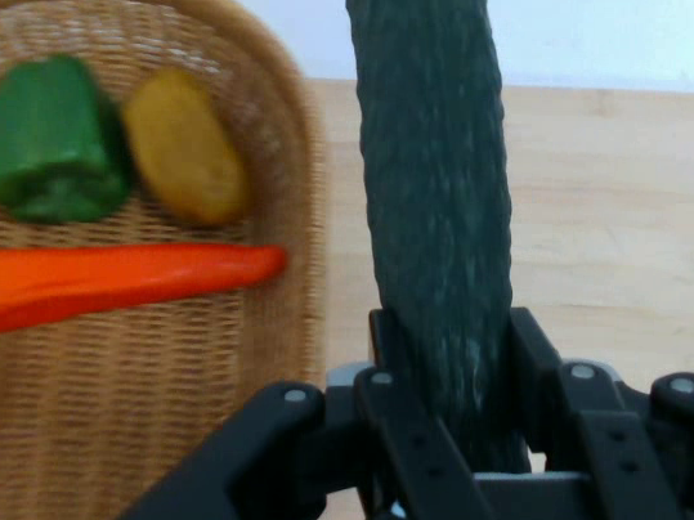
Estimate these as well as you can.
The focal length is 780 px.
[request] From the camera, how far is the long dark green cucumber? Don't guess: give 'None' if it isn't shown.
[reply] 17.4 cm
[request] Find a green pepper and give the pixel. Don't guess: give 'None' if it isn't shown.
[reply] x=53, y=143
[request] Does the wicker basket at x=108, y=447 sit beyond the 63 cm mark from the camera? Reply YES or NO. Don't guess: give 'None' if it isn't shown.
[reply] NO
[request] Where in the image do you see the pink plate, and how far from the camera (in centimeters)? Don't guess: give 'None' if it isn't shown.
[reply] None
